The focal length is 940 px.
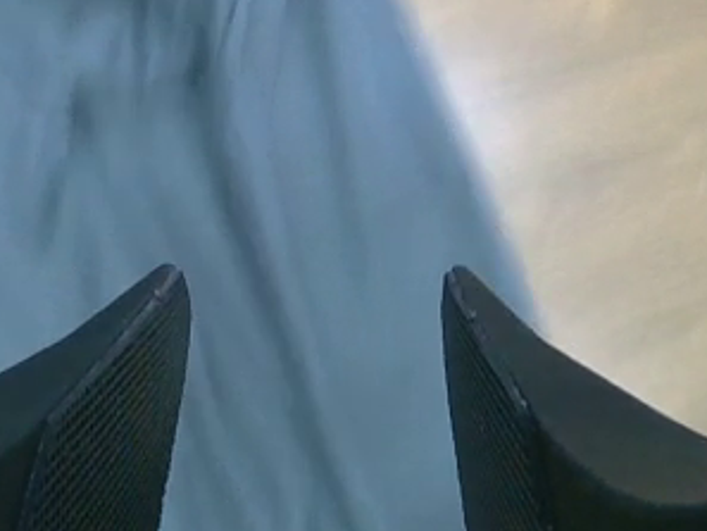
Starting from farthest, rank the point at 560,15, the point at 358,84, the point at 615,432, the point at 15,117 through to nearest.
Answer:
the point at 560,15 → the point at 358,84 → the point at 15,117 → the point at 615,432

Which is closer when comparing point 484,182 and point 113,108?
point 113,108

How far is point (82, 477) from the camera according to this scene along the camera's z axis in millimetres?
93

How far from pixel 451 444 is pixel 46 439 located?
1.044 feet

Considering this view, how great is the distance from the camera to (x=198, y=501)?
1.155ft

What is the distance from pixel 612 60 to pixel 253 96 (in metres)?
0.172

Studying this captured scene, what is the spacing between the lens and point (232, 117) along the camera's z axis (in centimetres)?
36.3

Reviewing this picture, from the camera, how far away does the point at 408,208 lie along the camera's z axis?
386 millimetres

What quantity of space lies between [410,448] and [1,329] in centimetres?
16.4

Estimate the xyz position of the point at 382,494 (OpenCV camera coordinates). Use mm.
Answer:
(11, 89, 377)

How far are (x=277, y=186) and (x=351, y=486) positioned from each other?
120mm

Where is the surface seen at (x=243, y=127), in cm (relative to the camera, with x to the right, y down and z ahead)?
(-4.3, -5.5, 36.5)

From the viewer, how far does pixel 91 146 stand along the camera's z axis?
1.135 feet

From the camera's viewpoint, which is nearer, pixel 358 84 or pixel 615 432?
pixel 615 432

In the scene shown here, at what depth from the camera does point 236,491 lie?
1.171ft

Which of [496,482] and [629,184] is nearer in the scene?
[496,482]

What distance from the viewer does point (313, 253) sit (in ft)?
1.216

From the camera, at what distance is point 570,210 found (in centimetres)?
41.4

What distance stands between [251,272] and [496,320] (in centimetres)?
24.9

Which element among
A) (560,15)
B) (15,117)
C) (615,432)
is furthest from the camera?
(560,15)

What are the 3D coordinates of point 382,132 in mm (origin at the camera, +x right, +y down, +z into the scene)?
(12, -56, 384)

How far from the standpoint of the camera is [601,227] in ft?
1.374

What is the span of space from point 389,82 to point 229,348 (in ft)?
0.419
